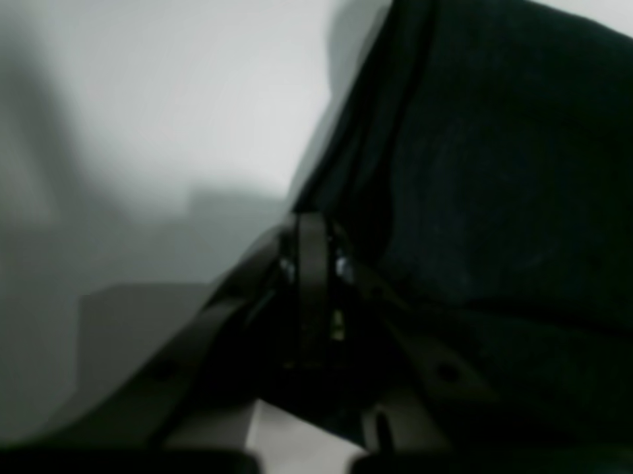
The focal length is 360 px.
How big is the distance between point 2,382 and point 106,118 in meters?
0.10

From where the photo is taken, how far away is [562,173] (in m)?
0.14

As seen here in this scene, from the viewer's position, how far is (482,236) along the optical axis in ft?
0.41

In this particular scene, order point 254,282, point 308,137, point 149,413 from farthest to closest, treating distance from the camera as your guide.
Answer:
point 308,137, point 254,282, point 149,413

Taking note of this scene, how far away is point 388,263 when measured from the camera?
0.12 meters

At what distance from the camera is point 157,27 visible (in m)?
0.12

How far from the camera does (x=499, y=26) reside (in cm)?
12.5

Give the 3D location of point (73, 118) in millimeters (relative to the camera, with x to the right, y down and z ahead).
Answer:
(-86, -42, 124)

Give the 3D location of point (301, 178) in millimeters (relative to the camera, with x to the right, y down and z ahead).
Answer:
(-5, -20, 120)

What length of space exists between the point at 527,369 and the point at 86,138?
0.569 ft

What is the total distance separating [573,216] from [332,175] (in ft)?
0.30

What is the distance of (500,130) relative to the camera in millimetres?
134

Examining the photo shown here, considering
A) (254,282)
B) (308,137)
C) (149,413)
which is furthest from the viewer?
(308,137)

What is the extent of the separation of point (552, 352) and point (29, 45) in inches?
8.49

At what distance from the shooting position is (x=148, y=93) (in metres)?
0.12

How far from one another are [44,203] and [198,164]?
0.06 meters

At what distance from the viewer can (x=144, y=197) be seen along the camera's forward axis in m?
0.12

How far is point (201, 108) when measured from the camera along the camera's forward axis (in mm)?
121

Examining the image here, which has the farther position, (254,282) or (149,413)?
(254,282)

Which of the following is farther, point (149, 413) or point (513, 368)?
point (513, 368)

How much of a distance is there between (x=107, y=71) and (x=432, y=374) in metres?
0.14

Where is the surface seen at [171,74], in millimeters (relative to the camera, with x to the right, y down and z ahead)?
(-50, -56, 122)

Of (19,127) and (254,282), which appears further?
(19,127)
